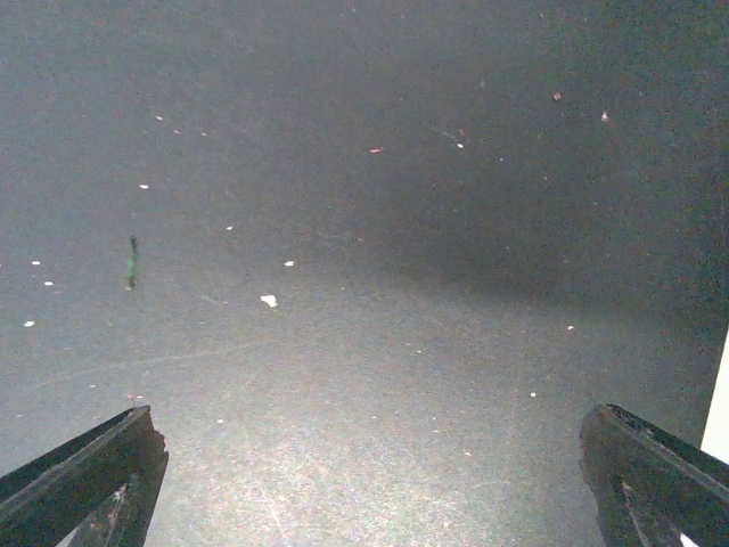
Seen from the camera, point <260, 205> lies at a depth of 19 cm.
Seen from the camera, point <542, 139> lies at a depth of 18 cm.
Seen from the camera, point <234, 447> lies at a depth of 19 cm.
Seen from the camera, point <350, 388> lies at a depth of 19 cm.
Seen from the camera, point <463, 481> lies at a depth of 18 cm.
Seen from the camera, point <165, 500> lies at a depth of 20 cm.
